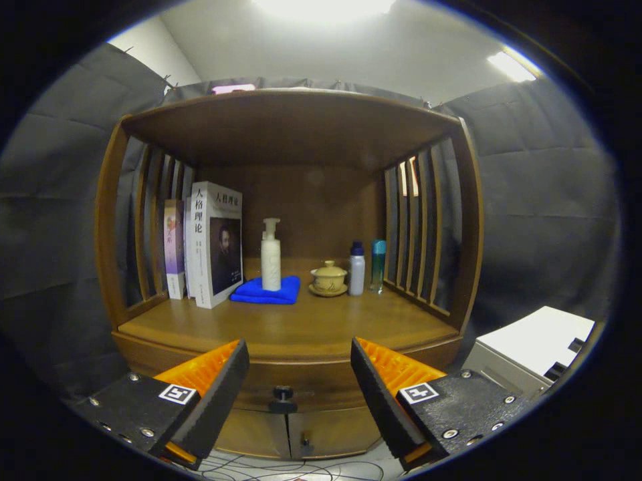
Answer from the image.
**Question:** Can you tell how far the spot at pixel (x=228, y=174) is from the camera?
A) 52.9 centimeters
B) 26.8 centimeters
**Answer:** A)

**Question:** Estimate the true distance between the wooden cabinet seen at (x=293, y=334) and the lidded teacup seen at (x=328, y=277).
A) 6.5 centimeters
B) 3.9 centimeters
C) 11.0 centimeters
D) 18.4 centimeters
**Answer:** D)

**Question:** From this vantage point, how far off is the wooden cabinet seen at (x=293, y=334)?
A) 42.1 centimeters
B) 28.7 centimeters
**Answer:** B)

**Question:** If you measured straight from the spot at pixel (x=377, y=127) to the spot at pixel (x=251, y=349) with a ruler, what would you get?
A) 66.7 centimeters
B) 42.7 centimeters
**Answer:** B)

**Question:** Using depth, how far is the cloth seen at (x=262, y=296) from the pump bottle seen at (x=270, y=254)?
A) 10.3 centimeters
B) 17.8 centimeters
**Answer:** A)

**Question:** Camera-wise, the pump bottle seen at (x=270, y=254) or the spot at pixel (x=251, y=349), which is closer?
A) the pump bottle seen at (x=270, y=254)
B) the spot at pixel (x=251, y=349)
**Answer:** B)

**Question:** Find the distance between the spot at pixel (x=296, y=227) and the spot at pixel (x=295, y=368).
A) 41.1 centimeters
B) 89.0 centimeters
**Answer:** A)

